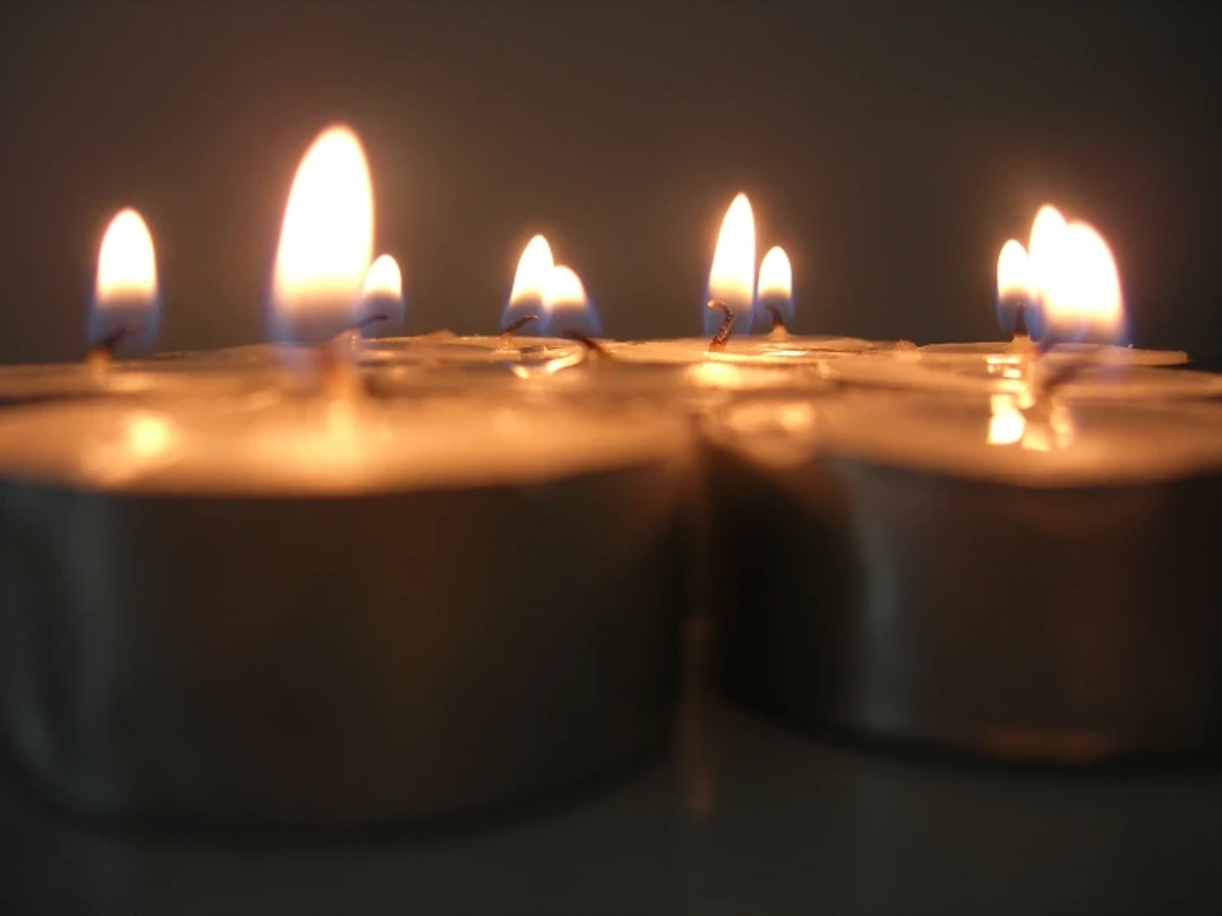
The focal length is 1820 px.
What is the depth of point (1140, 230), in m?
0.303
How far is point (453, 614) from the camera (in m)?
0.141
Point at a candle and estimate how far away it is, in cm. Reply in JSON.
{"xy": [743, 310], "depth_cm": 23.1}
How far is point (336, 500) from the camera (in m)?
0.137
